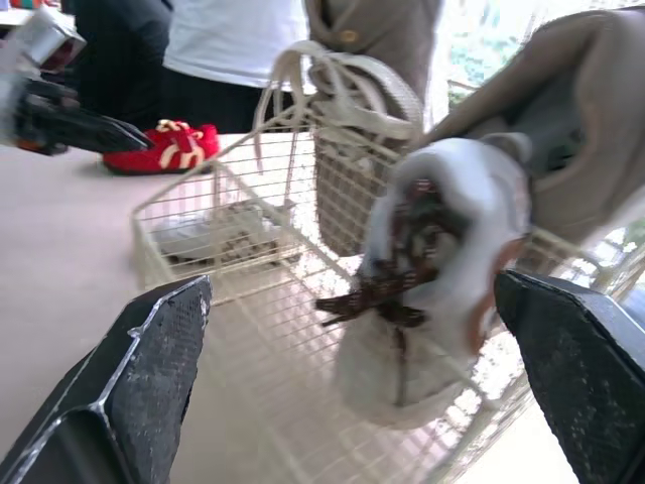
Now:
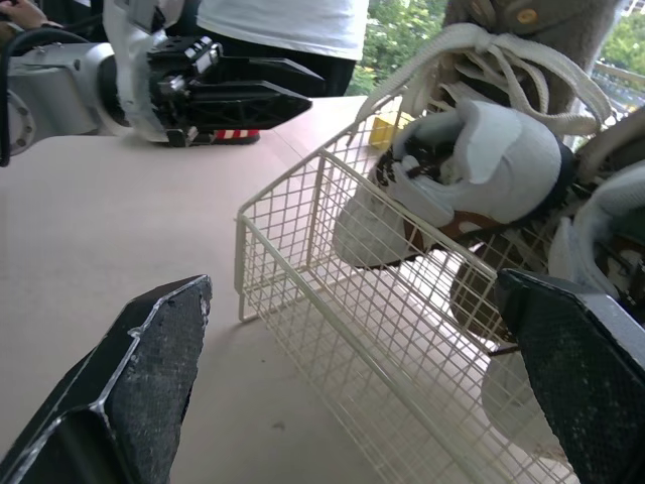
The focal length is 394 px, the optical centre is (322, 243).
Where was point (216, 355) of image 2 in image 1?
hidden
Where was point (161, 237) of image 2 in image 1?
[96, 252]
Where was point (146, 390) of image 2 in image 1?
on the gripper
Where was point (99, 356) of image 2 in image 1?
on the gripper
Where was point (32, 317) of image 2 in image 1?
out of view
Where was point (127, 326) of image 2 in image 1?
on the gripper
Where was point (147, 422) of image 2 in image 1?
on the gripper
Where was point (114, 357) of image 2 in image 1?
on the gripper
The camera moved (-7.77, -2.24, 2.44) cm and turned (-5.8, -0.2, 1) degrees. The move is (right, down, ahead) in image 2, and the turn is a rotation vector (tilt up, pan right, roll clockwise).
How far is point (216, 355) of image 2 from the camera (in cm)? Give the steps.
Match in image 1: hidden, so can't triangulate
Estimated depth: about 29.3 cm
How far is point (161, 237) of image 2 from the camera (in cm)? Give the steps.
Match in image 1: (96, 252)
Lens distortion: small
Without the rotation = (96, 252) rotated by (5.8, 0.2, -1) degrees = (97, 216)
Shift in x = 97 - 161 = -64 px
Pixels from centre = 97 - 322 = -225 px
Depth = (focal length * move right - pixels from centre * move ahead) / shift = (394 * (-7.77) - (-225) * 2.44) / (-64) = (-3061.38 - (-549)) / (-64) = -2512.38 / (-64) = 39.3 cm
